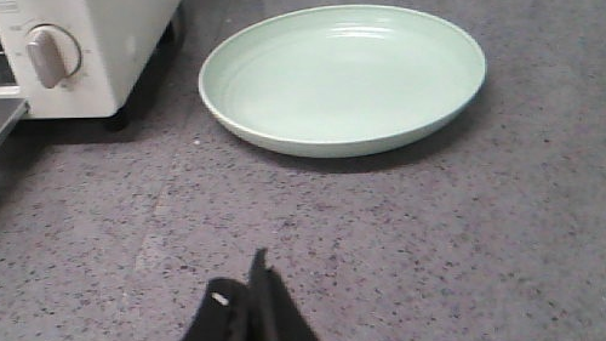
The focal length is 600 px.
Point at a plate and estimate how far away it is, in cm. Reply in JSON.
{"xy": [355, 80], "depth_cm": 44.8}
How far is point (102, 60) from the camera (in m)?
0.383
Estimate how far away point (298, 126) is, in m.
0.408
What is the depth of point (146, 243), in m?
0.341
